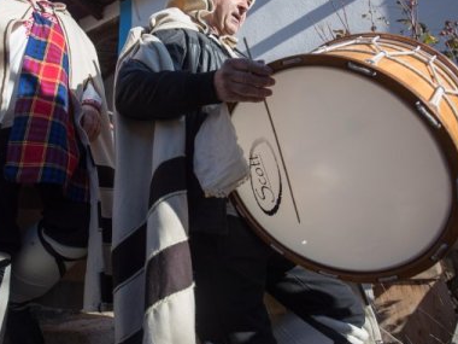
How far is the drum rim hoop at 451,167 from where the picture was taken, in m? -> Approximately 0.93m.
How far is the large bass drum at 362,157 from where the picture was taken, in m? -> Approximately 1.12m.
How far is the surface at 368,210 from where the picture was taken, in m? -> Approximately 1.14m.
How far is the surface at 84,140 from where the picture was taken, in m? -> Approximately 1.61m.
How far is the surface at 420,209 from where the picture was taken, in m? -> Approximately 1.03m.
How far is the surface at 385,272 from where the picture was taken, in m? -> Approximately 1.06m.
